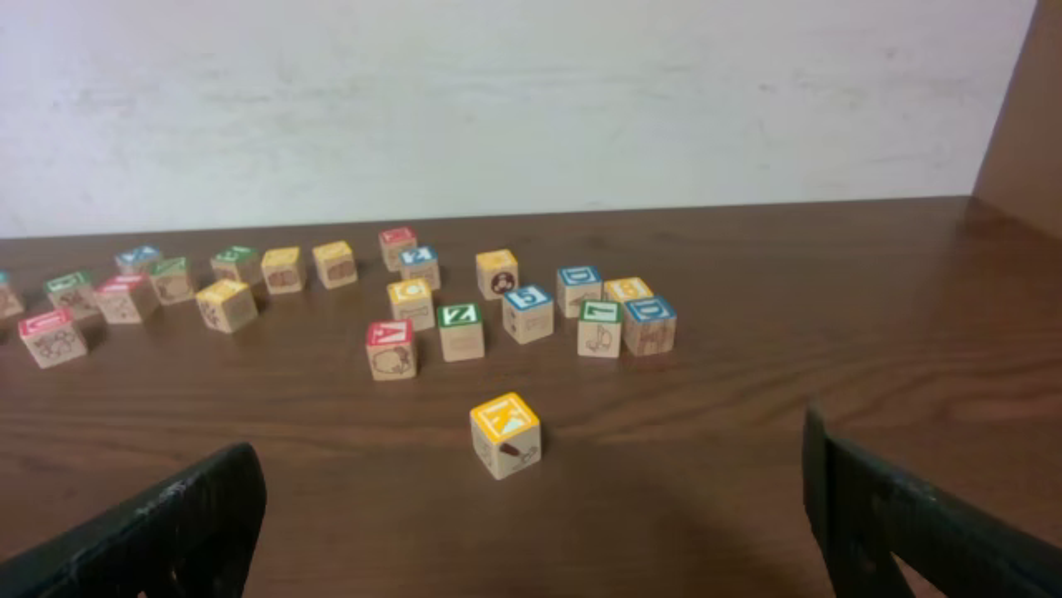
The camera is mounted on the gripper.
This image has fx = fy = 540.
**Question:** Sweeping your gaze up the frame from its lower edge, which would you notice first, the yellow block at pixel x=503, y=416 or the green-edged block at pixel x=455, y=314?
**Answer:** the yellow block

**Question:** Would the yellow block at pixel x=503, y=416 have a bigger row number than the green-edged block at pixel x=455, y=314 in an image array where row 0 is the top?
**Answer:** yes

